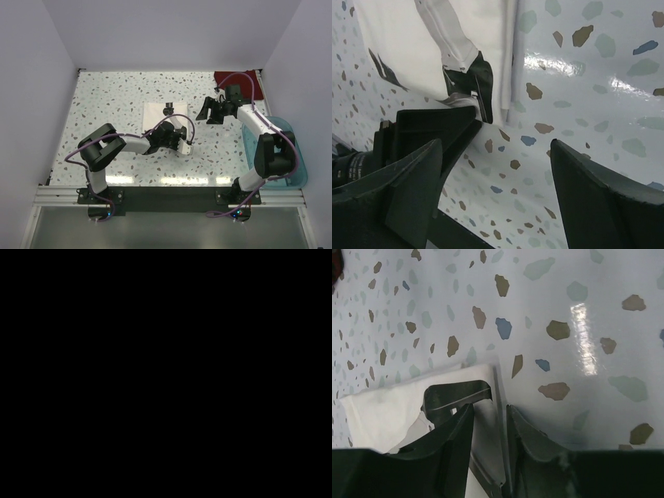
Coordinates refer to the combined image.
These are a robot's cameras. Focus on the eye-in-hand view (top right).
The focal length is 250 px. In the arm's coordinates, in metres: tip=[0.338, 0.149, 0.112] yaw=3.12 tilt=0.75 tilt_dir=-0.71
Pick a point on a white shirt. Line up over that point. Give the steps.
White shirt: at (473, 8)
Where the gripper would land: (564, 95)
Offset right in the image ≈ -0.084 m
Offset up in the image ≈ 0.071 m
Image right, in the arm's axes = (cos(yaw), sin(yaw)) = (cos(3.12), sin(3.12)) = (-1.000, 0.022)
Image up, in the arm's axes = (-sin(yaw), cos(yaw)) = (-0.022, -1.000)
Move = offset right · image right + offset up · image up = -0.084 · (-1.000, 0.022) + 0.071 · (-0.022, -1.000) = (0.082, -0.073) m
Target = tip + move = (0.338, 0.149) + (0.082, -0.073) = (0.420, 0.076) m
Distance to move = √(0.082² + (-0.073)²) = 0.110 m
Already lined up (within 0.02 m)? 0.110 ≥ 0.02, so no
